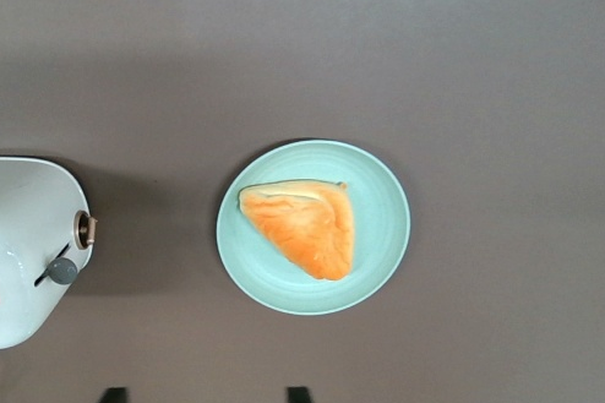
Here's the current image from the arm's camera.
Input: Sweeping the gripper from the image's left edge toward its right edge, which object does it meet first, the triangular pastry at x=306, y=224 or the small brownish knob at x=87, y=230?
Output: The small brownish knob
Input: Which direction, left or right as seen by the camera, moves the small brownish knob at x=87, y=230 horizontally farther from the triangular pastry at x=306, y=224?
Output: Left
